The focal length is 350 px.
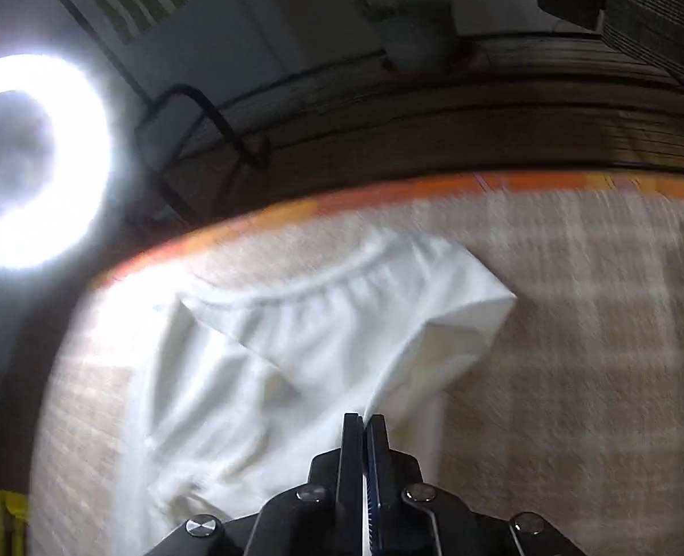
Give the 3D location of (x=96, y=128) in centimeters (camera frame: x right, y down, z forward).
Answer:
(-26.6, -17.5, 29.2)

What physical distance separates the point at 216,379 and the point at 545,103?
924 mm

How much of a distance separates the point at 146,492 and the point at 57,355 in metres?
0.361

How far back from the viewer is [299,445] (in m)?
0.161

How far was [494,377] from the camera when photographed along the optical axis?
14.5cm

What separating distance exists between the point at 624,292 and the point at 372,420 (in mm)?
142

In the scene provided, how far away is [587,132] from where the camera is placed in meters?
0.607

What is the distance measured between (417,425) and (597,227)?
15.0 centimetres

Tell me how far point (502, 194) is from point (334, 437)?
6.77 inches

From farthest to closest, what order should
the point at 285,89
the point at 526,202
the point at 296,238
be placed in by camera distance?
1. the point at 285,89
2. the point at 296,238
3. the point at 526,202

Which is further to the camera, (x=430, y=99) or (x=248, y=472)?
(x=430, y=99)

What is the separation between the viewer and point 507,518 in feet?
0.352

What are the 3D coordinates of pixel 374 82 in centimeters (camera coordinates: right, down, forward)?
(5.3, -34.9, 55.6)

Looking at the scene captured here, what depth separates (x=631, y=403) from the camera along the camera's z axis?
0.109 m

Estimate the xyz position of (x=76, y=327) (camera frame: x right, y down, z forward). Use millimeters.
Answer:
(-374, 53, 391)

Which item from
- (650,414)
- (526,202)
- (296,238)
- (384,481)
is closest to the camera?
(384,481)

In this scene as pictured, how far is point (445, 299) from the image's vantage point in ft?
0.559

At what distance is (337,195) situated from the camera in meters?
0.261

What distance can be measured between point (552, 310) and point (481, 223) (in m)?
0.069

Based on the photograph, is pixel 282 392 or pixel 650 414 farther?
pixel 282 392

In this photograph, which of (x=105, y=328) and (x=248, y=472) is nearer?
(x=248, y=472)

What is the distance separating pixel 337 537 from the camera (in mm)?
61

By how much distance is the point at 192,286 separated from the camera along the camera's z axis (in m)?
0.279
